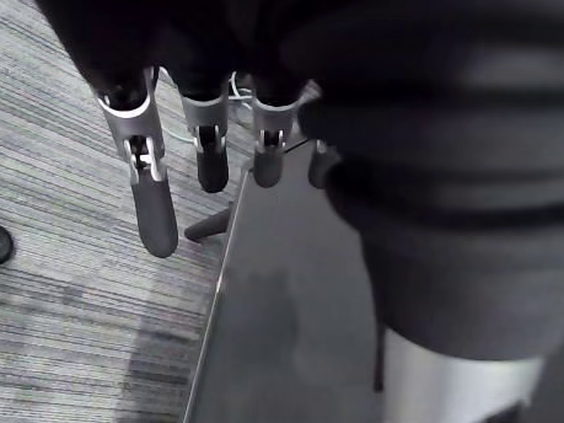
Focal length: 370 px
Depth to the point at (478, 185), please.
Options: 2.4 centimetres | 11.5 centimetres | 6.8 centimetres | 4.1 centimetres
6.8 centimetres
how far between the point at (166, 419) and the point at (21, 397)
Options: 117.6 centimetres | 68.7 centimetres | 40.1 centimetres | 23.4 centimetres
23.4 centimetres
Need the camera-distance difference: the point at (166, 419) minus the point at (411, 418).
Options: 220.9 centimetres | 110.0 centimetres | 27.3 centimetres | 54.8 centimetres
54.8 centimetres
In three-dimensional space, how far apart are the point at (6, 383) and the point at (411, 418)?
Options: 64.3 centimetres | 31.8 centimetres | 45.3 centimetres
64.3 centimetres
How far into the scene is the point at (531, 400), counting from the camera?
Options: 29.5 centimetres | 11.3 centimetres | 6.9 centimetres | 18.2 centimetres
18.2 centimetres
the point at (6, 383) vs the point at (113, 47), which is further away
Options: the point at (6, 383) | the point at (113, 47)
the point at (6, 383)
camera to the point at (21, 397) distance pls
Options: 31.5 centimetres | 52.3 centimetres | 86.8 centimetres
52.3 centimetres
